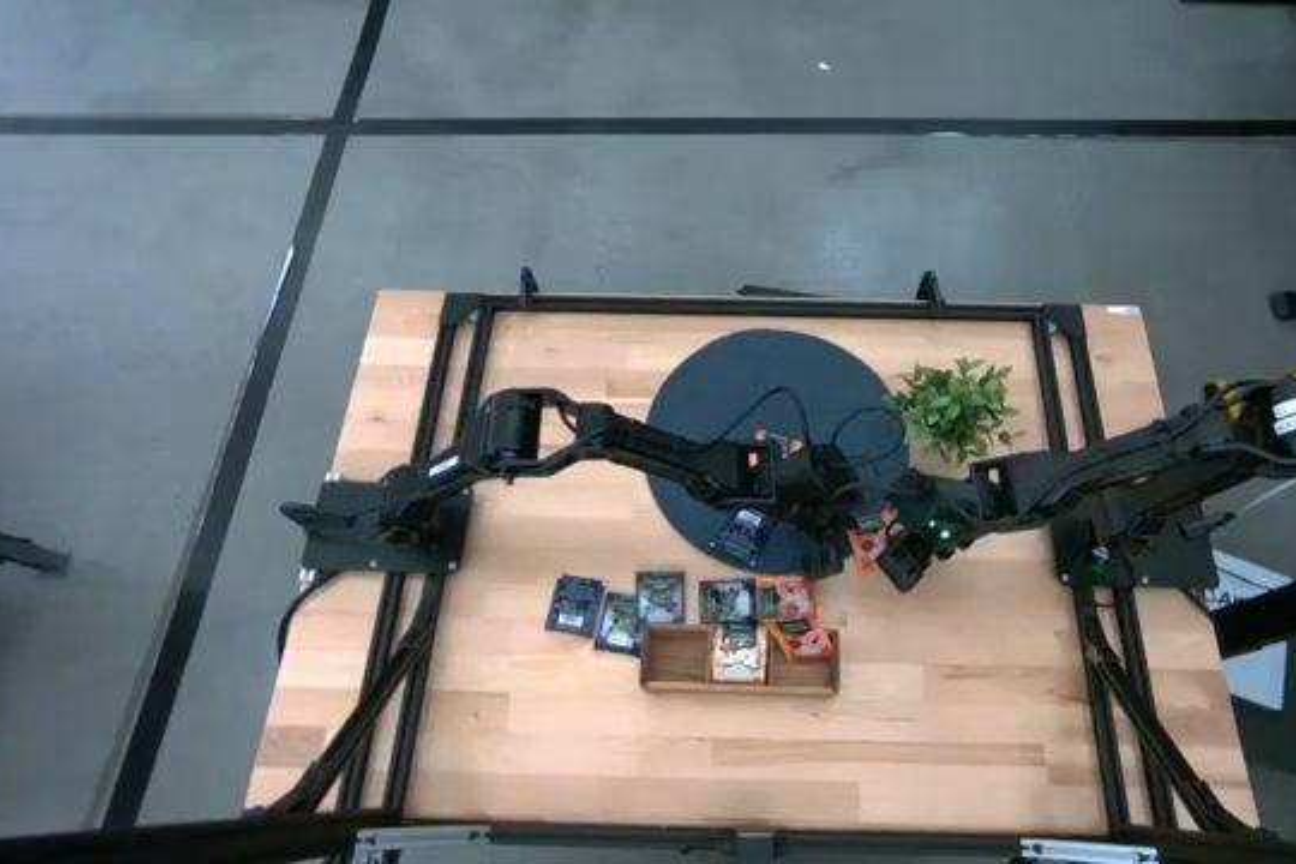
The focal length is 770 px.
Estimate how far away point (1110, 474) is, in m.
0.754
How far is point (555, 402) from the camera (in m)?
0.786
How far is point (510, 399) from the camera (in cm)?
76.0
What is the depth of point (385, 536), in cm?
93.4
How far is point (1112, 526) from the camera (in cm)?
90.5
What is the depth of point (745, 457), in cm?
89.9
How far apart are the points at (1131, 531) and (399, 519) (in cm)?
85.8
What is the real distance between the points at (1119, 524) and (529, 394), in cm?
68.0
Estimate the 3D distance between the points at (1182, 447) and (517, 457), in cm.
63.0
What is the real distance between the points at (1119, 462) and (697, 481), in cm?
43.6
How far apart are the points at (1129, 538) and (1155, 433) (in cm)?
22.8
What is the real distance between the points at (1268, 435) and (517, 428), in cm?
71.1
